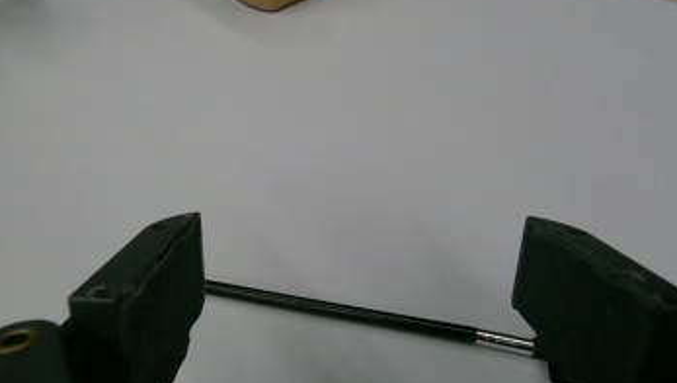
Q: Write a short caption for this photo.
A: Gripper jaws above a thin rod
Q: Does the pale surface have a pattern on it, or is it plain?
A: The pale surface looks plain, with no pattern on it.
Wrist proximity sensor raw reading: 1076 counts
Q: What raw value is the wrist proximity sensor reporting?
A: The wrist proximity sensor is reporting 1076 counts.
Q: Depth reading at point column 106, row 243? Report lengths in cm.
A: 18.8
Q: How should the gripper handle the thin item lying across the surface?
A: Close the jaws gently around its middle, gripping across its narrow side so it doesn't roll or bend.
